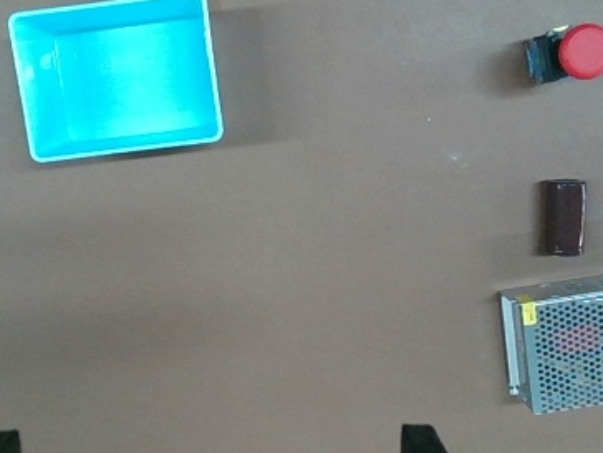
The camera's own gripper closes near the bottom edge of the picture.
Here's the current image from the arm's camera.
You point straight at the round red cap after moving 24cm right and 14cm up.
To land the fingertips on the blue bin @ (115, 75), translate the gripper 11cm left, 13cm up and 38cm forward.
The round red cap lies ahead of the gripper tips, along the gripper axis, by 30cm.
